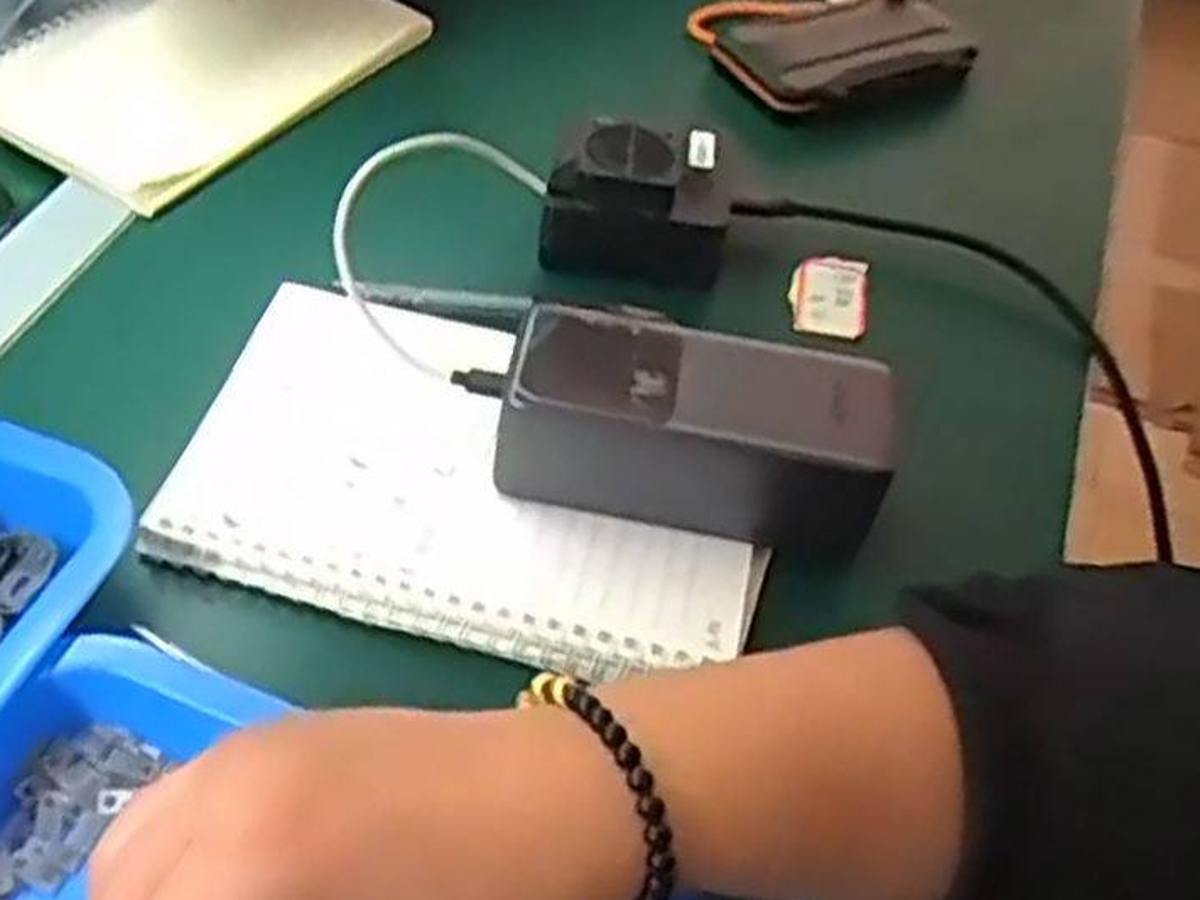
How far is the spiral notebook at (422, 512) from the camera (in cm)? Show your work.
Opposite edges: (202, 417), (768, 564)
Physical size ≈ 20.7 cm
Apparent size = √((768 − 202)² + (564 − 417)²) = 585 px
Focal length ≈ 1330 px
Distance from the camera = focal length × physical size / apparent size = 1330 × 20.7 / 585 = 47.1 cm
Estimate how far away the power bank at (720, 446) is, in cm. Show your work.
Opposite edges: (501, 394), (895, 467)
Physical size ≈ 14.1 cm
Apparent size = √((895 − 501)² + (467 − 394)²) = 401 px
Distance from the camera = focal length × physical size / apparent size = 1330 × 14.1 / 401 = 46.8 cm
